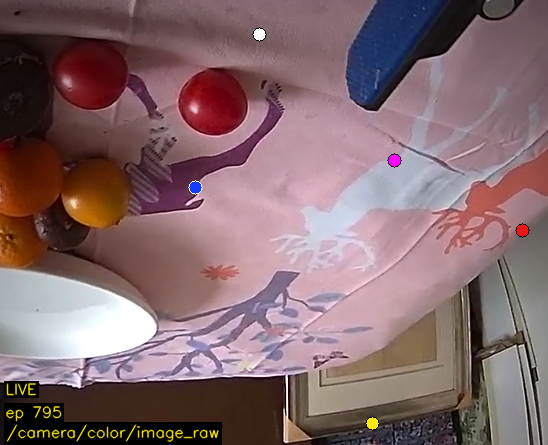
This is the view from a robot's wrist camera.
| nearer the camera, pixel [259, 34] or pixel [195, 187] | Pixel [259, 34] |
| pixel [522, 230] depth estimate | 396 millimetres |
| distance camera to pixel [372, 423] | 1343 millimetres |
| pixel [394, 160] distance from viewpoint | 294 millimetres |
